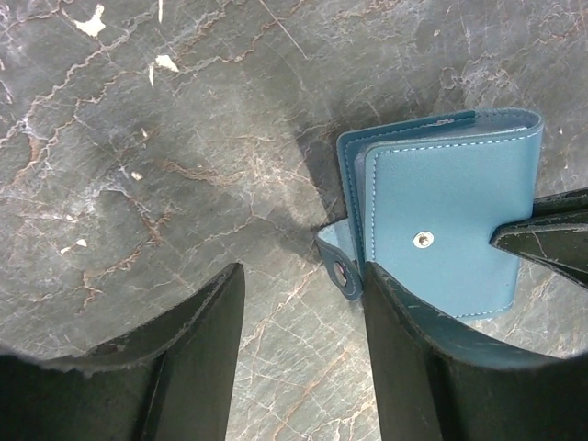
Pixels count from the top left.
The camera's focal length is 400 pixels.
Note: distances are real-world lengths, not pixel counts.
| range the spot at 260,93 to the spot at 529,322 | 9 inches |
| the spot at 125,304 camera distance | 6 inches |
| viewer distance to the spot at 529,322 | 10 inches |
